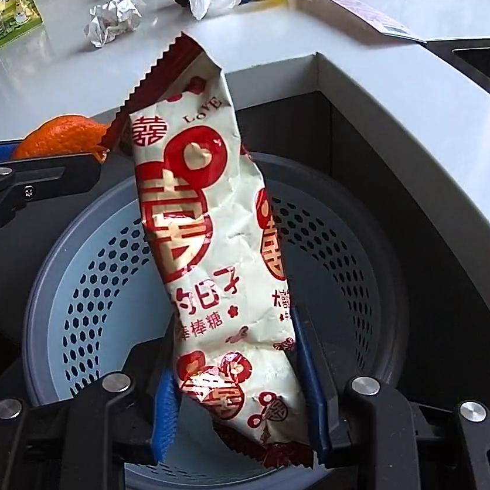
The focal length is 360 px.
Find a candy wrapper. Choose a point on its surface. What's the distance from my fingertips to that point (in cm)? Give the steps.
Where the fingertips would meet: pixel (243, 333), depth ≈ 12.9 cm
Candy wrapper: pixel (217, 246), depth ≈ 8.8 cm
Ahead = object depth - fingertip depth = 8.8 - 12.9 = -4.1 cm
Right of the fingertips ≈ -0.7 cm
Down from the fingertips ≈ -3.4 cm
Distance = √(ahead² + right² + down²) = √((-4.1)² + (-0.7)² + (-3.4)²) = 5.4 cm
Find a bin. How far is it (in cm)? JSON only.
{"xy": [72, 279], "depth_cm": 27.6}
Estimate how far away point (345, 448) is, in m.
0.062
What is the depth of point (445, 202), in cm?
16.8
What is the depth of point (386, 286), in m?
0.210
